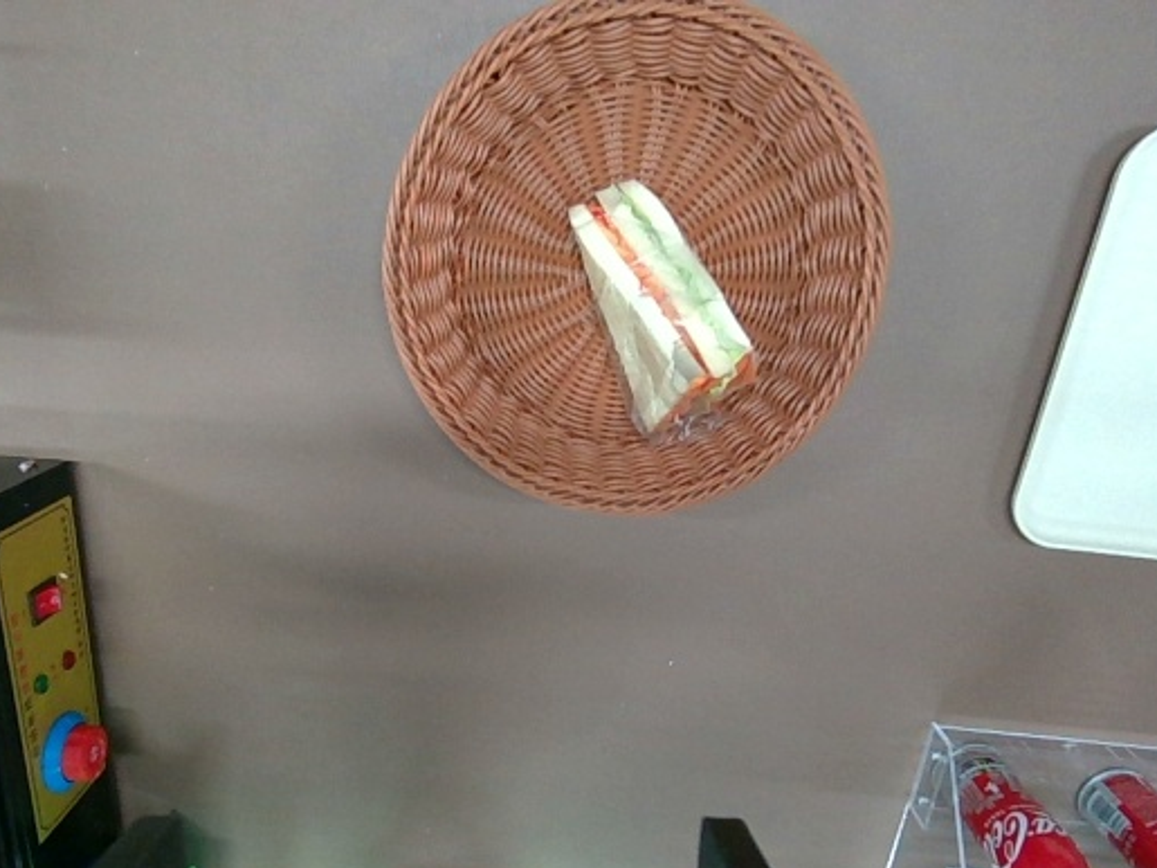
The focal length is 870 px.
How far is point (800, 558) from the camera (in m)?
0.619
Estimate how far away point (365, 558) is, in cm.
63.7
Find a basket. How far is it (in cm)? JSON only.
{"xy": [699, 100], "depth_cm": 51.5}
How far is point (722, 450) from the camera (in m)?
0.558
